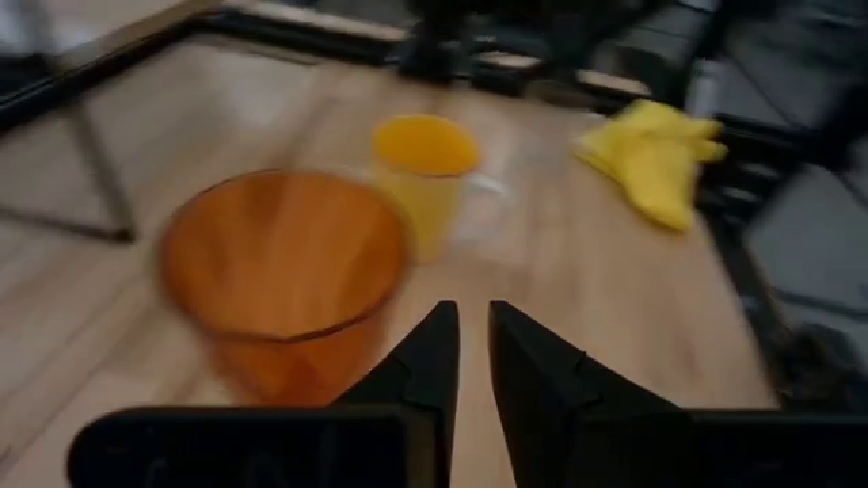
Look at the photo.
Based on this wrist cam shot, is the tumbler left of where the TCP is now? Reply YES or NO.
YES.
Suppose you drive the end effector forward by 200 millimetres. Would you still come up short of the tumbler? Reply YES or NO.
NO.
